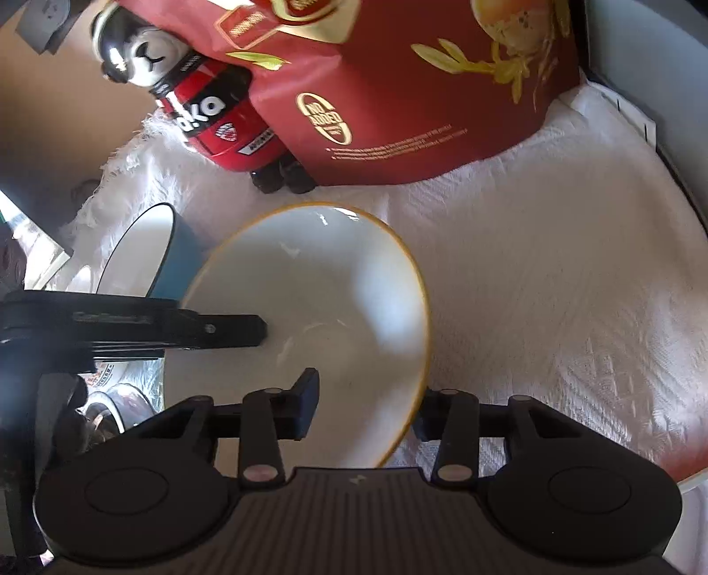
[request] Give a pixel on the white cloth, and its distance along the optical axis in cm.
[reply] (552, 288), 16 cm
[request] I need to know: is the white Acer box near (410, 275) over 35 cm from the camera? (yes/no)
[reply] White Acer box not found
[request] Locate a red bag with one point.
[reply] (421, 89)
